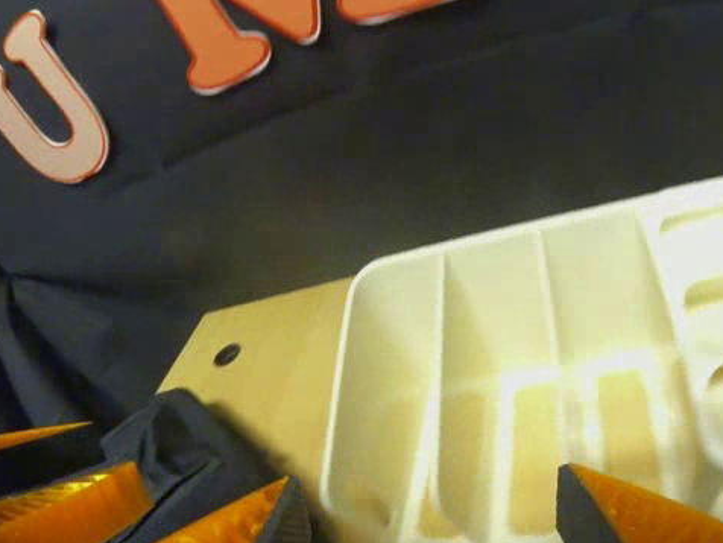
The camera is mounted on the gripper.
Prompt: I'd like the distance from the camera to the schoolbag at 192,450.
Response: ~51.2 centimeters

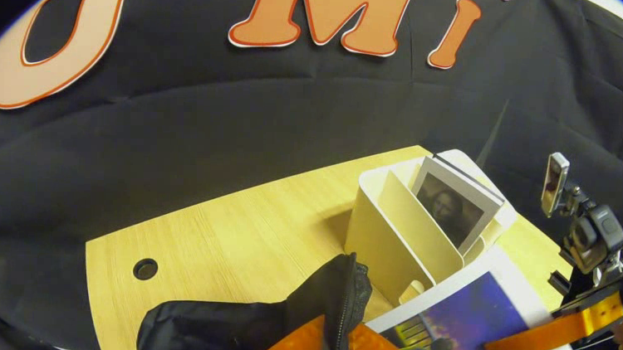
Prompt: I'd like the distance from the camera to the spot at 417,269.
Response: ~36.3 centimeters

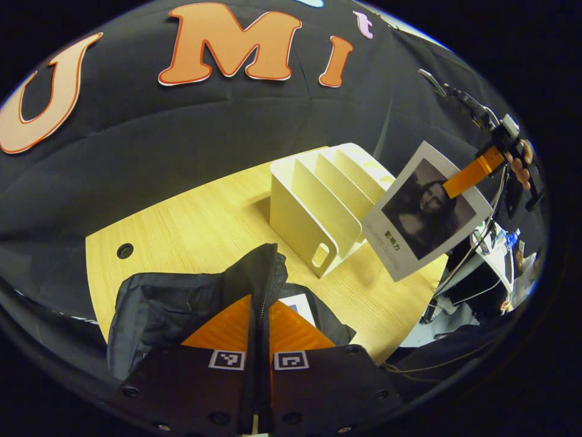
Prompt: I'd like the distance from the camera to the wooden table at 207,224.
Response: ~51.7 centimeters

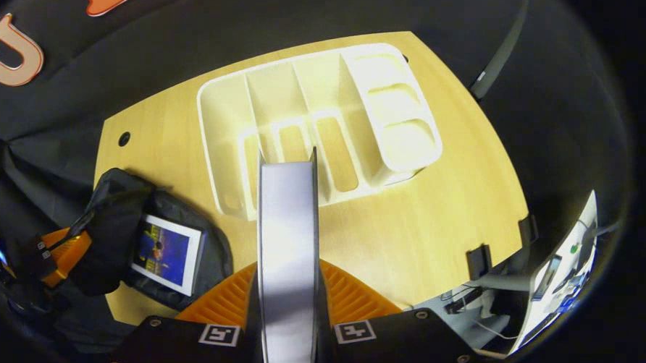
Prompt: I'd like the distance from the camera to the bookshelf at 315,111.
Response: ~49.4 centimeters

